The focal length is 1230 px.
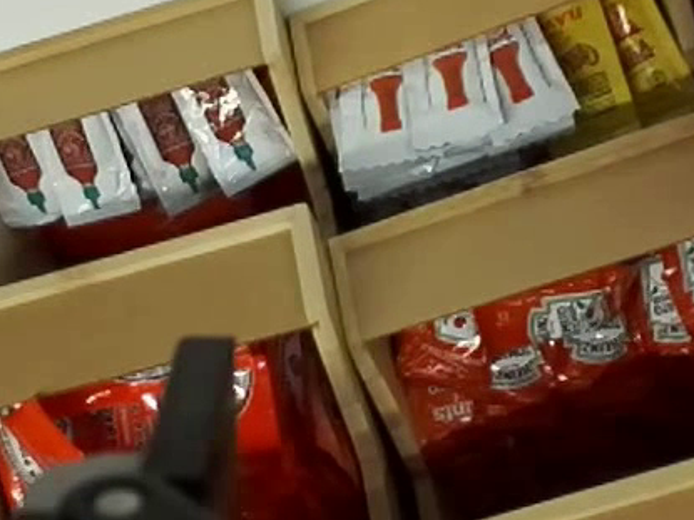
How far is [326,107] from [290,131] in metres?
0.021

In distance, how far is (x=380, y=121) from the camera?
516 millimetres

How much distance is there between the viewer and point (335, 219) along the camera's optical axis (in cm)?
53.5

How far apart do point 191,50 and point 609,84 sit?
7.05 inches

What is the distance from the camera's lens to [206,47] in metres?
0.530

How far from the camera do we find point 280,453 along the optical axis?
1.463ft

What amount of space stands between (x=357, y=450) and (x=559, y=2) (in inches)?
8.11

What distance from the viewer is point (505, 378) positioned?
48.2 centimetres

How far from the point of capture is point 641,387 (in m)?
0.481

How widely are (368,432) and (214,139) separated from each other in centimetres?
15.8

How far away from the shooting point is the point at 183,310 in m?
0.453

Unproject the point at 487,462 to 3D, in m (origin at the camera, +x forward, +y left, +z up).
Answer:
(0.498, -0.057, -0.082)

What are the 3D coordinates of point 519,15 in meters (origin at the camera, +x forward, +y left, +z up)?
(0.517, -0.072, 0.103)

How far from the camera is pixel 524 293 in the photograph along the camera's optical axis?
45.1cm

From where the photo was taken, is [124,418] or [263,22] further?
[263,22]

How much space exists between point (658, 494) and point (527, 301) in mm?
101

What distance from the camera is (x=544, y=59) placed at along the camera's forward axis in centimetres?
51.1

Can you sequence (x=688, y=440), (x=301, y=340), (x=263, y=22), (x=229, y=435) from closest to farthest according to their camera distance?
(x=229, y=435), (x=301, y=340), (x=688, y=440), (x=263, y=22)

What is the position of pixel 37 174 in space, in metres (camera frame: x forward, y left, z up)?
(0.571, 0.144, 0.040)

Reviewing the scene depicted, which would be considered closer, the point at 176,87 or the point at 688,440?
the point at 688,440

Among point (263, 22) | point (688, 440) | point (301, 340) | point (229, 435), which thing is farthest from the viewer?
point (263, 22)

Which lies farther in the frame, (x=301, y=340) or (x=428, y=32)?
(x=428, y=32)

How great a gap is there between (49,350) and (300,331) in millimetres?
96
